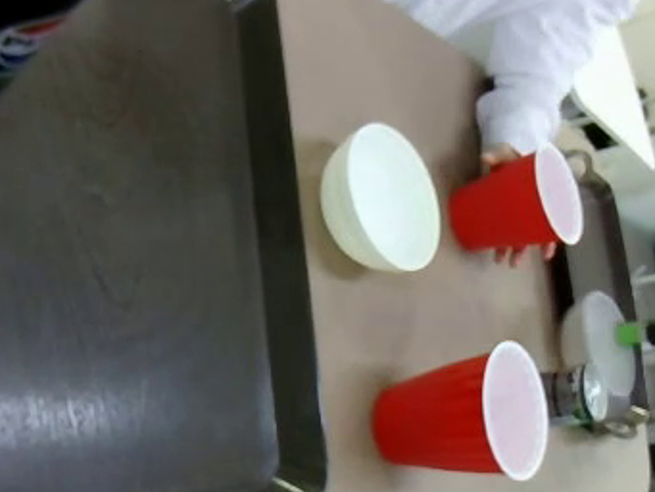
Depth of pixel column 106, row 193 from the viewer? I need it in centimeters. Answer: Relative to the camera, pixel column 106, row 193 sits at a depth of 37.1 centimeters.
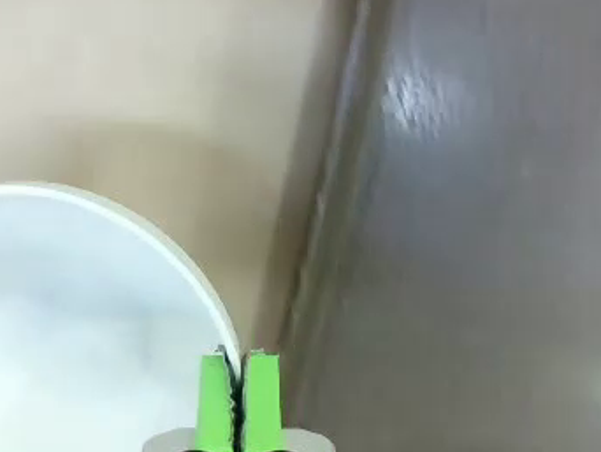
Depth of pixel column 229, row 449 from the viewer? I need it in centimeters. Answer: Relative to the camera, pixel column 229, row 449 sits at a depth of 12.3 centimeters.
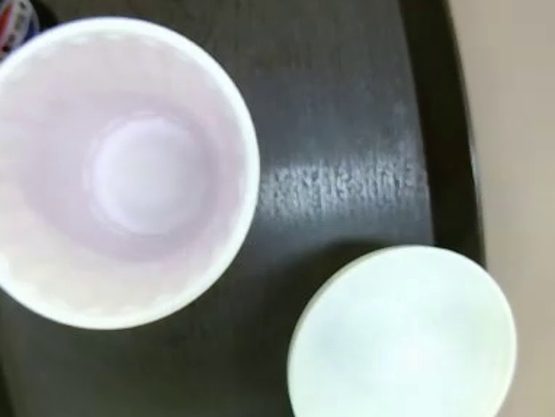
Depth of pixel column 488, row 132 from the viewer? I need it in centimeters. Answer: Relative to the camera, pixel column 488, row 132 sits at a depth of 28.3 centimeters.
